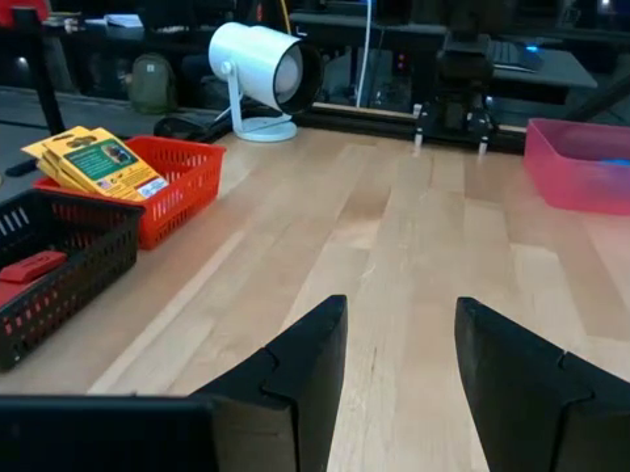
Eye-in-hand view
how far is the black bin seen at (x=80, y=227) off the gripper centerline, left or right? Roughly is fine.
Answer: Estimate: 10 in left.
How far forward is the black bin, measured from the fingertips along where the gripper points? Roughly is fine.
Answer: 10 in more.
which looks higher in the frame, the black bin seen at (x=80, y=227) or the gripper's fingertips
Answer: The black bin seen at (x=80, y=227) is higher in the frame.
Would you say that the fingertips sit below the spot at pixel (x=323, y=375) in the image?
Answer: No.
